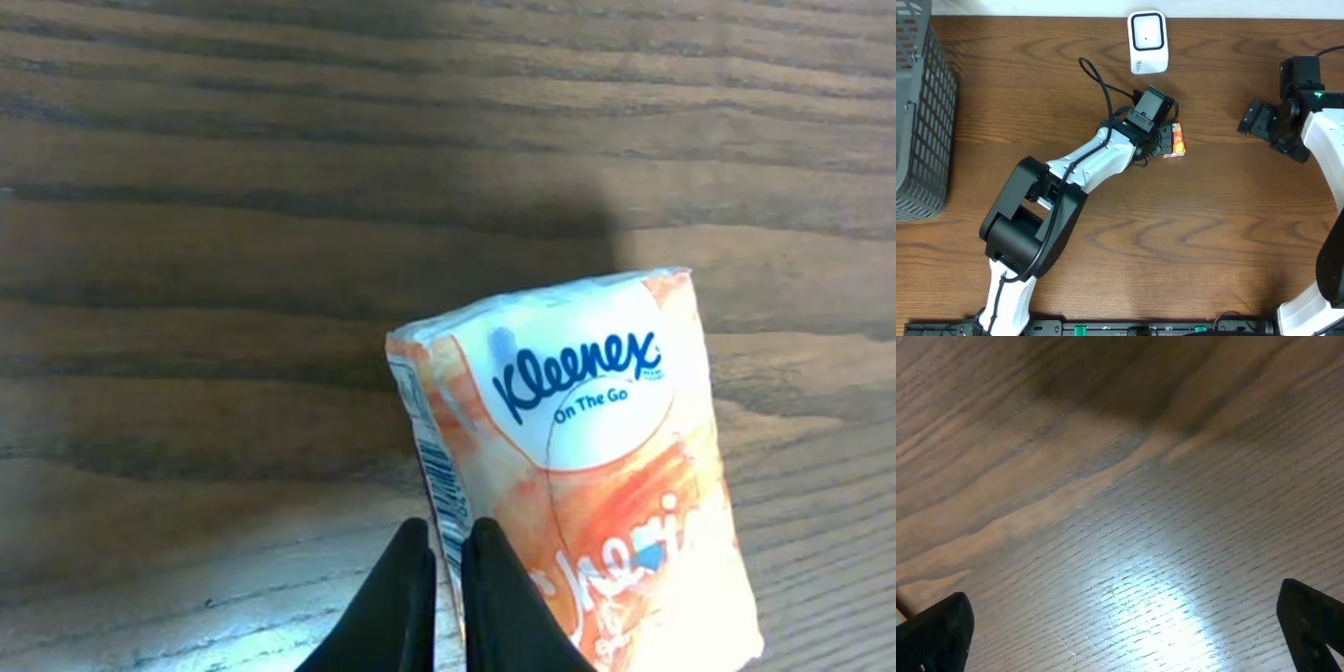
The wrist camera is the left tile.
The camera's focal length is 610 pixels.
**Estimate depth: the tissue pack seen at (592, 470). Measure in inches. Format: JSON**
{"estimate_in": 3.5}

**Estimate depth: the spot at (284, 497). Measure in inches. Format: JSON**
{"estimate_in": 4.4}

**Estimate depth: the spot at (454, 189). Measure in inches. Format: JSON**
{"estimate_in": 4.7}

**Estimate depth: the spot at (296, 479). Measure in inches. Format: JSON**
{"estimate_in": 4.4}

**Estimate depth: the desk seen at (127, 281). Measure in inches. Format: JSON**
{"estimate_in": 4.0}

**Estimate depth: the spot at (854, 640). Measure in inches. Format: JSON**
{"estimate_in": 6.2}

